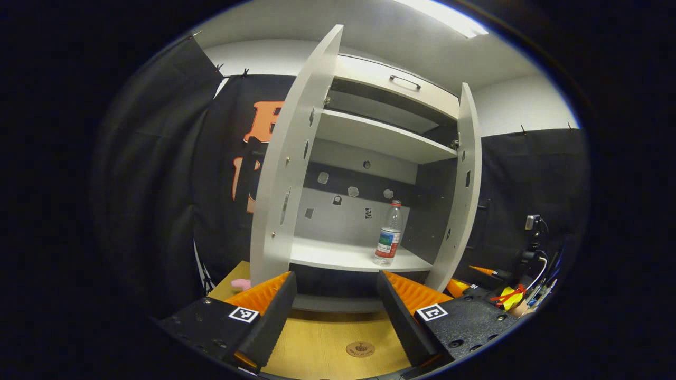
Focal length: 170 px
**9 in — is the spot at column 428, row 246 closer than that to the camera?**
No.

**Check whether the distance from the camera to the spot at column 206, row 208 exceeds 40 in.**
No.

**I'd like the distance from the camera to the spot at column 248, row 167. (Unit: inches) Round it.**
Roughly 30 in.

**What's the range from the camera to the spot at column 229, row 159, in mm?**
Roughly 756 mm.

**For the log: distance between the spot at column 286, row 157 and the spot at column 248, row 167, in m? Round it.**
Roughly 0.73 m.

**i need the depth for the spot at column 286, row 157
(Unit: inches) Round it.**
Roughly 7 in.

